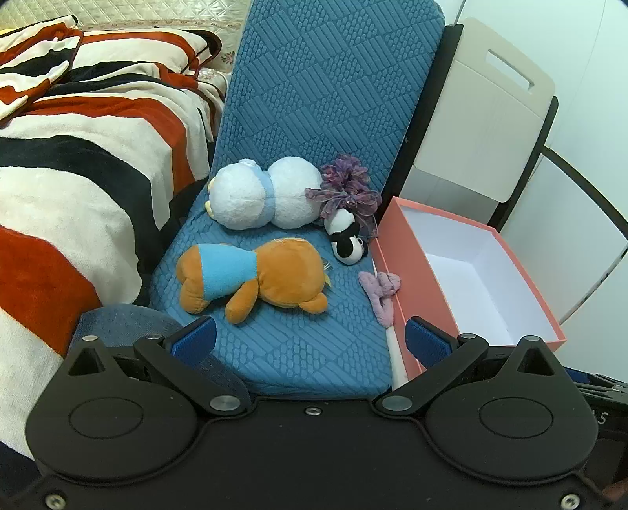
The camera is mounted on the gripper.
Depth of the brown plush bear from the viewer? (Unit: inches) The depth is 15.5 inches.
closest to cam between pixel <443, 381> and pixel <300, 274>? The nearer one is pixel <443, 381>.
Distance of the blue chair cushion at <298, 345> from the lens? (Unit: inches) It's roughly 15.3 inches from the lens.
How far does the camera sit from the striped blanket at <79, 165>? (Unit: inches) The camera is 11.3 inches from the striped blanket at <79, 165>.
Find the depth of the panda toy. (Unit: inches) I'd say 21.3 inches.
